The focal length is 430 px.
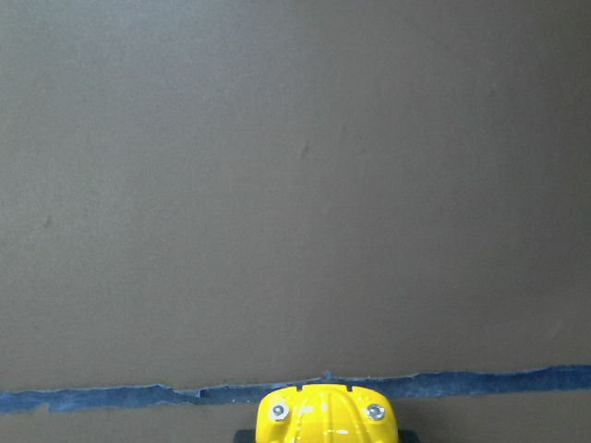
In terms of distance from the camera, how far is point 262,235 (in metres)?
0.199

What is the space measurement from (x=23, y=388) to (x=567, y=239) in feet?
0.823

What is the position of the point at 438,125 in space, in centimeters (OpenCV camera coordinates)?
(6.7, -4.7, 20.4)

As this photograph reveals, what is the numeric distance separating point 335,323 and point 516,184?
104 mm

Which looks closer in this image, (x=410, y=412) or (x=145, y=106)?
(x=410, y=412)

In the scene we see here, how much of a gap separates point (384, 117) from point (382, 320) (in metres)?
0.095

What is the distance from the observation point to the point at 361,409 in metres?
0.143

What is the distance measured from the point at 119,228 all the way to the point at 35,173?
54mm

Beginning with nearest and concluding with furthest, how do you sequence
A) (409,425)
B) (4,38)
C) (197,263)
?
1. (409,425)
2. (197,263)
3. (4,38)

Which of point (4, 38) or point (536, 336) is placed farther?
point (4, 38)

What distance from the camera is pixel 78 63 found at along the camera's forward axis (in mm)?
224

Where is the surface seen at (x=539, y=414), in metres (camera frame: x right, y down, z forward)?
(0.100, 0.078, 0.175)

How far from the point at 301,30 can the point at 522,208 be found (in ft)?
0.449

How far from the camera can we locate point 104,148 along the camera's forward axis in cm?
21.3

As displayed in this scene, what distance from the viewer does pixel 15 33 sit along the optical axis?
0.230m

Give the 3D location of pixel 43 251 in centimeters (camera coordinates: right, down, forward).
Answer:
(-12.0, 1.3, 20.4)

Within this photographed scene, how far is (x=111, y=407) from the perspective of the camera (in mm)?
187

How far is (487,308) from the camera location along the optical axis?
0.608 ft

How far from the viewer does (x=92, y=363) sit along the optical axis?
0.192 meters

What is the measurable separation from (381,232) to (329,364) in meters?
0.063

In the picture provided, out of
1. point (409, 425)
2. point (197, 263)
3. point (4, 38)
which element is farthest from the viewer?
point (4, 38)

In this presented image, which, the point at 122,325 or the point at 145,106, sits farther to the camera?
the point at 145,106

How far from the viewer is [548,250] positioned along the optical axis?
189 millimetres
